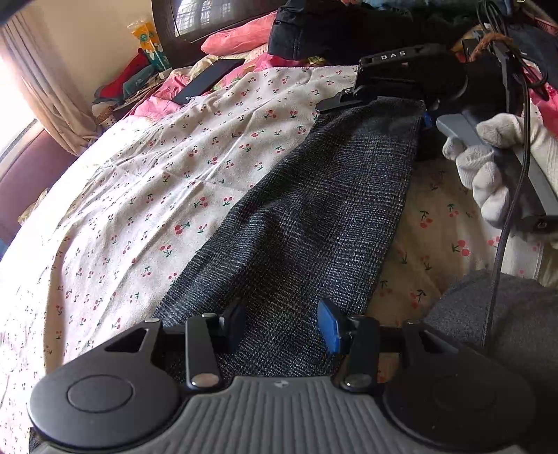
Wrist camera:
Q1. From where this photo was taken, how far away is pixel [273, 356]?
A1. ~14.8 centimetres

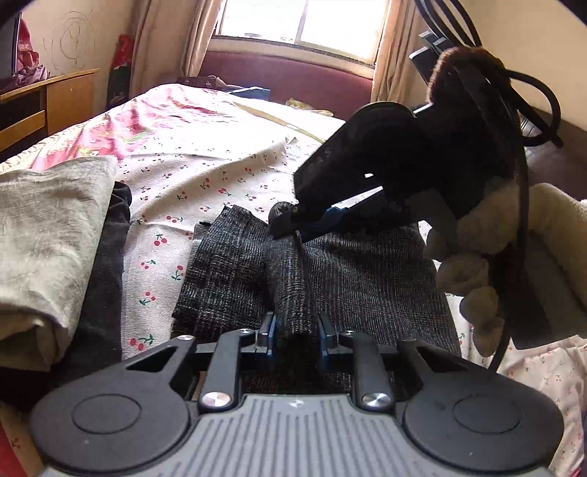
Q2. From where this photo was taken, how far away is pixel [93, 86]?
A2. ~86.0 centimetres

